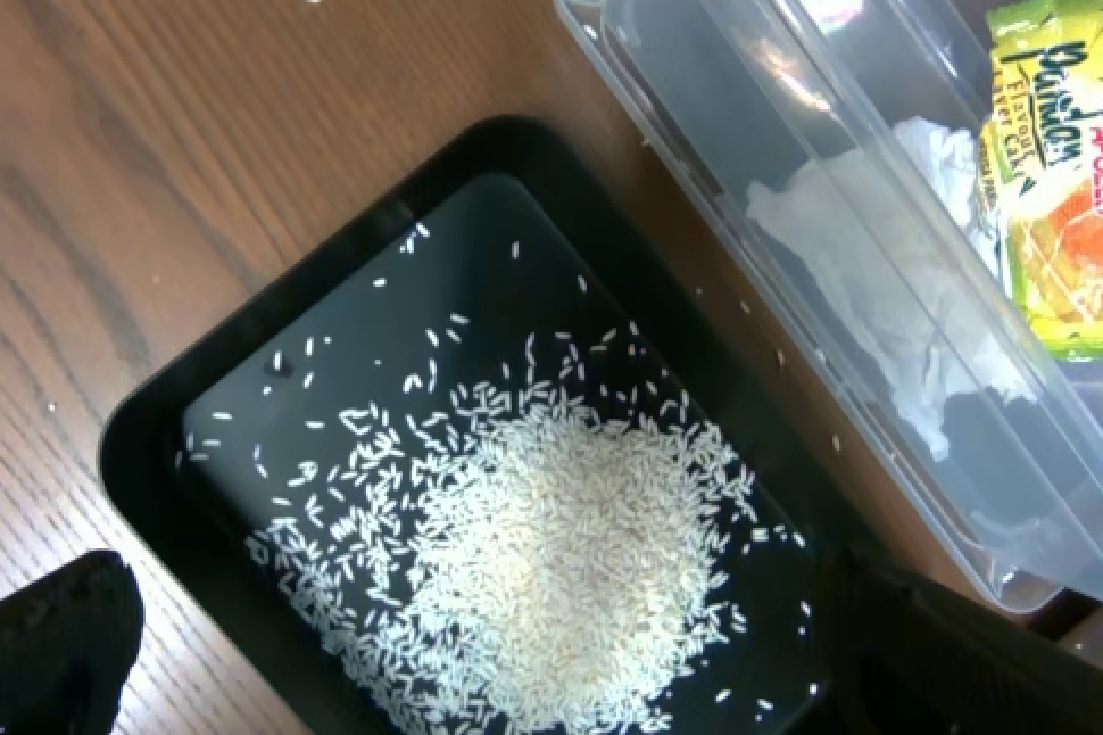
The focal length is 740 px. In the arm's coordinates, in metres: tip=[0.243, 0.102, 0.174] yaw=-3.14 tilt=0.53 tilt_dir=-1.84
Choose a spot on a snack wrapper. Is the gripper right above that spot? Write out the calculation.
Snack wrapper: pixel (1079, 142)
Spot straight below the gripper: (388, 442)
Offset right in the image ≈ 0.233 m
Offset up in the image ≈ 0.109 m
Image right, in the arm's axes = (cos(yaw), sin(yaw)) = (cos(-3.14), sin(-3.14)) = (-1.000, -0.002)
Image up, in the arm's axes = (-sin(yaw), cos(yaw)) = (0.002, -1.000)
Move = offset right × image right + offset up × image up = 0.233 × (-1.000, -0.002) + 0.109 × (0.002, -1.000) = (-0.233, -0.109) m
Target = tip + move = (0.243, 0.102) + (-0.233, -0.109) = (0.010, -0.007) m
Distance to move = √((-0.233)² + (-0.109)²) = 0.257 m
Lined up (within 0.02 m)? 0.257 ≥ 0.02, so no
